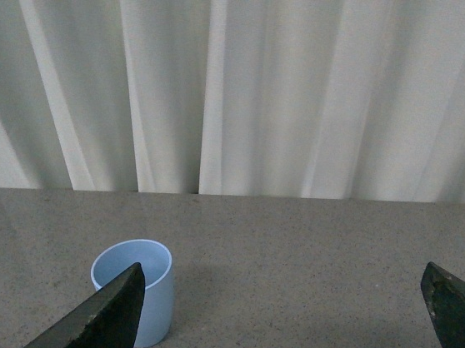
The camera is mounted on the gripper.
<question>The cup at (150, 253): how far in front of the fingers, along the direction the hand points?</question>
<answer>0.219 metres</answer>
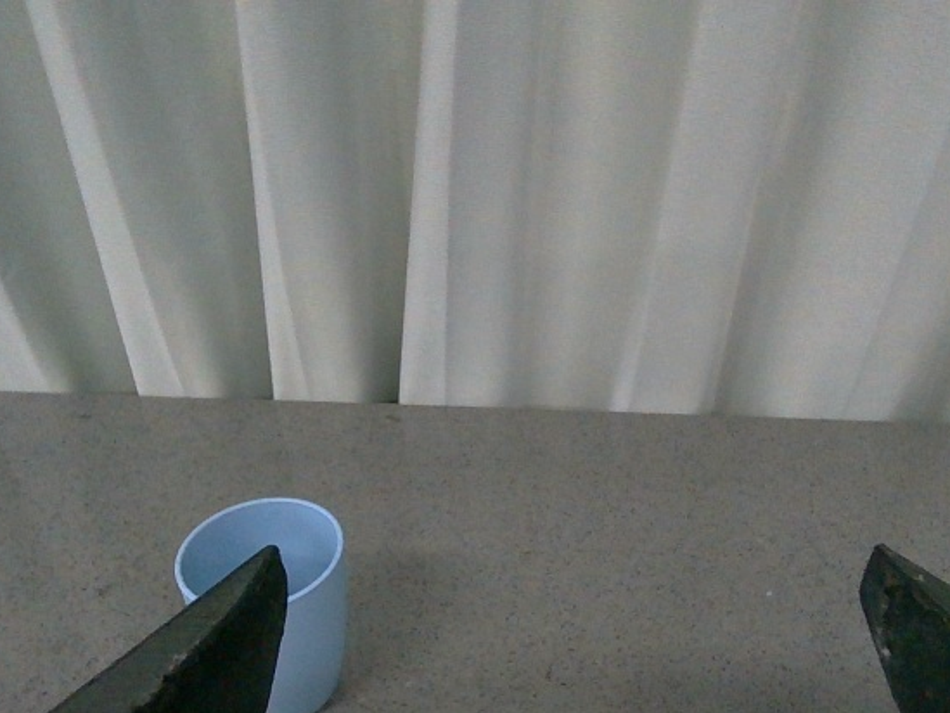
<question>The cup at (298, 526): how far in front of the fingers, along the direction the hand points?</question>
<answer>0.219 metres</answer>
